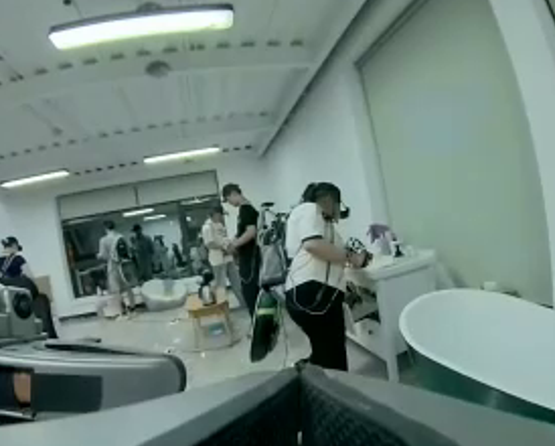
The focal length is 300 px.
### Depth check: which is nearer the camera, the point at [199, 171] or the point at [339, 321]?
The point at [339, 321] is closest.

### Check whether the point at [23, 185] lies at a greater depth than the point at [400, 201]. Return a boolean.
true

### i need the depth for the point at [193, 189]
Close to 496 centimeters.

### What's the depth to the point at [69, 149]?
Roughly 407 centimeters.

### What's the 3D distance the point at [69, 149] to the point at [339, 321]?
The distance is about 452 centimeters.

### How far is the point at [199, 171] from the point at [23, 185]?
roughly 318 centimeters

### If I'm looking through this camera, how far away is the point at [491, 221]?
It's 159 centimeters away.

